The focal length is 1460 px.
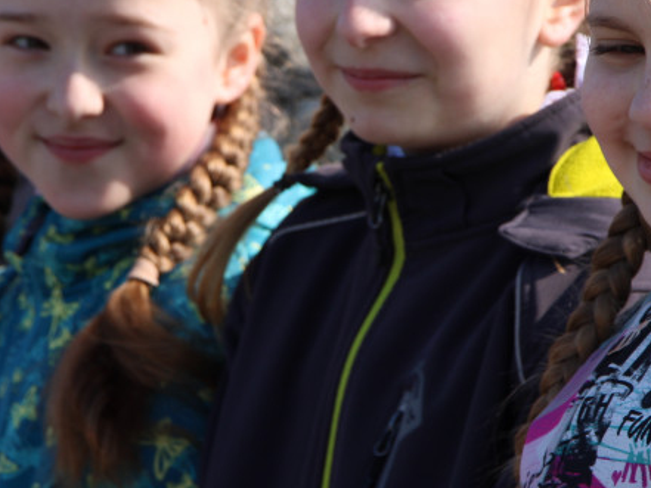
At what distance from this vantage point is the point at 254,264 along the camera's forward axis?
97.1 inches

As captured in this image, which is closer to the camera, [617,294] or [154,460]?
[617,294]

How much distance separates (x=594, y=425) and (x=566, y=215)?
47cm

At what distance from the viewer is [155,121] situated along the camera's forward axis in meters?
2.60

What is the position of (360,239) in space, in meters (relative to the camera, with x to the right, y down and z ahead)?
(0.06, -0.01, 2.37)

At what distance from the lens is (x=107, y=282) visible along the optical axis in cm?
268

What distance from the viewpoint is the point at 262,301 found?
242 cm

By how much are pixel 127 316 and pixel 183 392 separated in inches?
6.7

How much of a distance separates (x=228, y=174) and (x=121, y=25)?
0.33 meters

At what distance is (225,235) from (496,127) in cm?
55

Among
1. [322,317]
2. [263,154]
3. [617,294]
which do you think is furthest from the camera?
[263,154]

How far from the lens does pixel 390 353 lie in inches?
83.3

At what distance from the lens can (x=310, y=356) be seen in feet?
7.58

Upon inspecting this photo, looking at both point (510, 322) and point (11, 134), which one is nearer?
point (510, 322)

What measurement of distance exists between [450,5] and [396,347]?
1.65ft

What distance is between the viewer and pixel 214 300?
2.51 metres

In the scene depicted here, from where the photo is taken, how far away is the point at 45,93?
103 inches

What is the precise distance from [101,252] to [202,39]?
0.44 metres

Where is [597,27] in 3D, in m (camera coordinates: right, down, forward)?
(0.32, -0.26, 1.71)

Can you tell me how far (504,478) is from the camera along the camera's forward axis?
1850 mm

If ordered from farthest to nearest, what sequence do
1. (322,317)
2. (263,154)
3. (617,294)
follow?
(263,154) > (322,317) > (617,294)

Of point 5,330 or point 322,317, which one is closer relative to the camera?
point 322,317

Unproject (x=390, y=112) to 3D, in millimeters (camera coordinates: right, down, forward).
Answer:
(96, -195, 2162)
